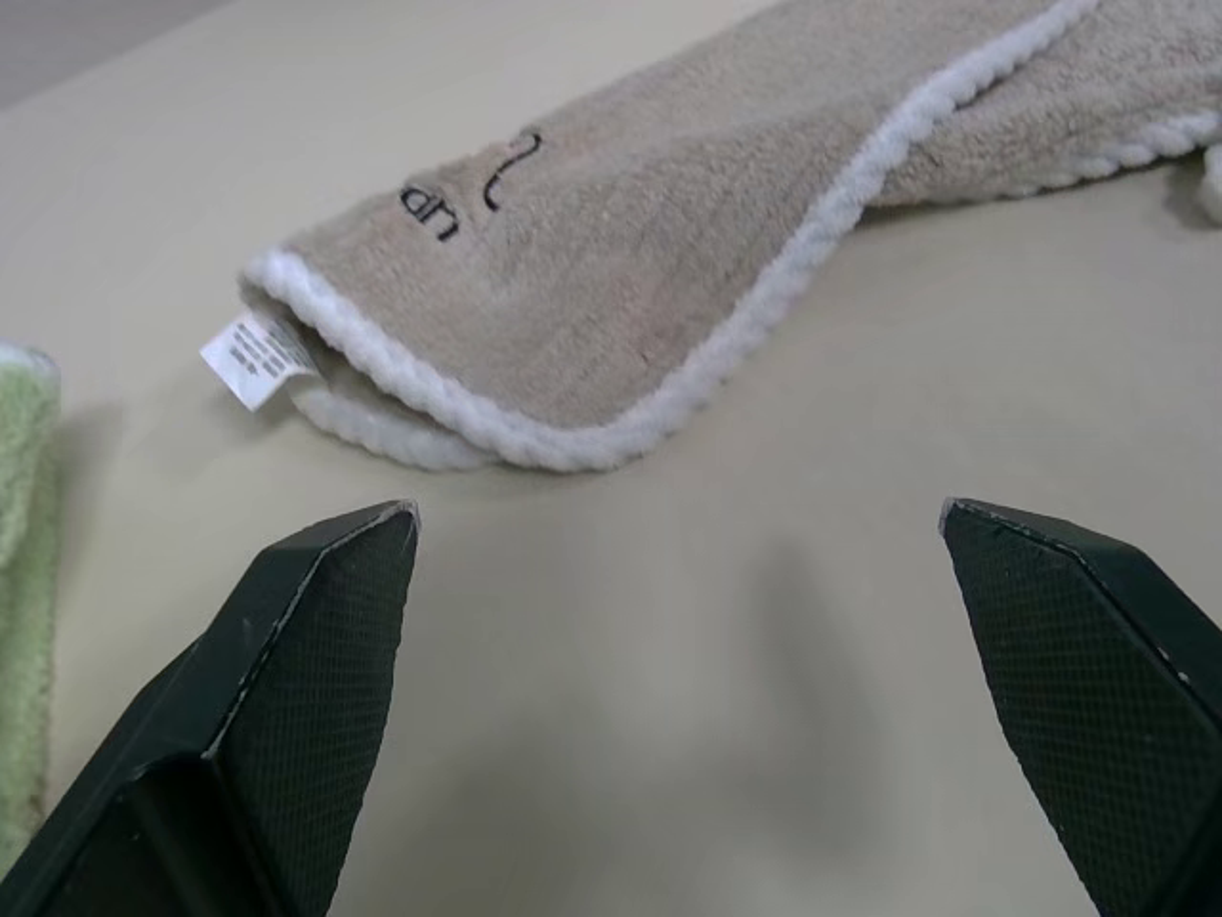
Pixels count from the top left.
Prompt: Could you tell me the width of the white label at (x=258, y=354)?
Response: roughly 2 centimetres

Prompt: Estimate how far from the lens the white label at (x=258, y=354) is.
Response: roughly 19 centimetres

